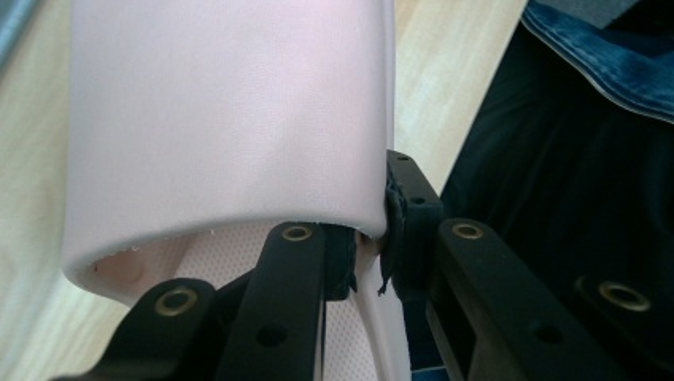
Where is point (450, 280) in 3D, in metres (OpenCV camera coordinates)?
(0.024, 0.019, 0.073)

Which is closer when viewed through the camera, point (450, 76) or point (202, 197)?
point (202, 197)

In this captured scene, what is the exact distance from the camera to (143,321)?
0.183 feet

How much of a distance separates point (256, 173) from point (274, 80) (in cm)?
2.6

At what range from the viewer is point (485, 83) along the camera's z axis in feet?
0.93

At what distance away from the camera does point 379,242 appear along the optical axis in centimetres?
9.9

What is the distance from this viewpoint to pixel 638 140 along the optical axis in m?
0.28

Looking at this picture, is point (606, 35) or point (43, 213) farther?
point (606, 35)

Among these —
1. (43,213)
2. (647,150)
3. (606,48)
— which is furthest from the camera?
(606,48)

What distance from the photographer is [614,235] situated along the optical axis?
0.26m

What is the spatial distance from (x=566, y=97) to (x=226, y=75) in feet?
1.18

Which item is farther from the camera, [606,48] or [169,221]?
[606,48]

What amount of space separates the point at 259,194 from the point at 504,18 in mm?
292

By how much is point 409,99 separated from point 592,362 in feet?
0.80

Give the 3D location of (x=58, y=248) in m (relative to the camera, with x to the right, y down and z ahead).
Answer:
(-0.187, 0.039, 0.229)

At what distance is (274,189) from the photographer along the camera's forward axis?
0.283 ft

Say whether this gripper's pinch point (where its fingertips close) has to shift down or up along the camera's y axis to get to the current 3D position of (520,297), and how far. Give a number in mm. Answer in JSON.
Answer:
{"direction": "down", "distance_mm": 23}

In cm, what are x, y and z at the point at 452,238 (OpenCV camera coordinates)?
(2.6, 1.1, 7.7)

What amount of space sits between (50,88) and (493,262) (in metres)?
0.28

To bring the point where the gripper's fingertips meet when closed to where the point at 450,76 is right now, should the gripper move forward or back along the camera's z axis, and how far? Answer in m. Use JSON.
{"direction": "forward", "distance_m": 0.169}

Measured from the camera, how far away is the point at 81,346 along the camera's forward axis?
23.2 centimetres

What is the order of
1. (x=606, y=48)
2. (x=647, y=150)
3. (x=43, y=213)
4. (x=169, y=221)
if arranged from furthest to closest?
1. (x=606, y=48)
2. (x=647, y=150)
3. (x=43, y=213)
4. (x=169, y=221)

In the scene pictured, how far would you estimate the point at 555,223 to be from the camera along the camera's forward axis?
11.21 inches

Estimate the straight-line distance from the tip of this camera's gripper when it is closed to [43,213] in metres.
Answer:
0.23

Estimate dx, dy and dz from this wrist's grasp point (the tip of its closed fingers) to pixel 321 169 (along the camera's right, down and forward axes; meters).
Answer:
(-0.009, -0.001, -0.018)

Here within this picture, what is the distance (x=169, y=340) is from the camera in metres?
0.05

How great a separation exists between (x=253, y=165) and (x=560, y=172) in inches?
11.72
